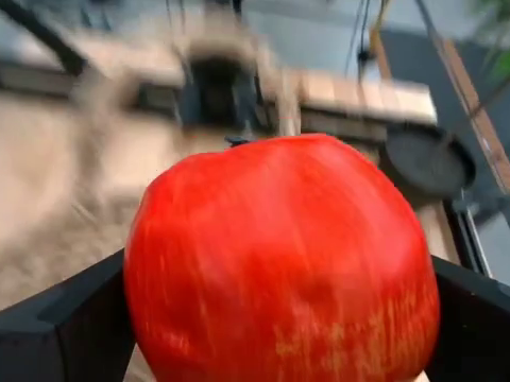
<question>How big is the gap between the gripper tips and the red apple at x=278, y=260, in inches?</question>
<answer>1.6</answer>
